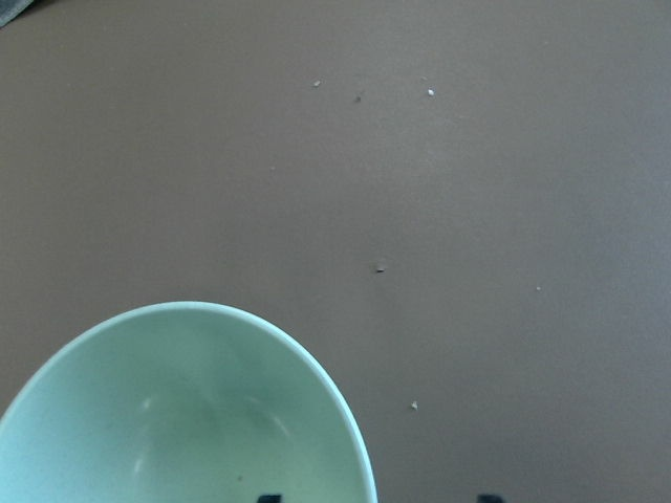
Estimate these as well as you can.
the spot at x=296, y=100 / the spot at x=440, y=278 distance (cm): 12.4
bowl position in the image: x=157, y=420
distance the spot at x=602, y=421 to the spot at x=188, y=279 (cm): 18.5
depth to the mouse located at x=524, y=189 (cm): Not in the image.
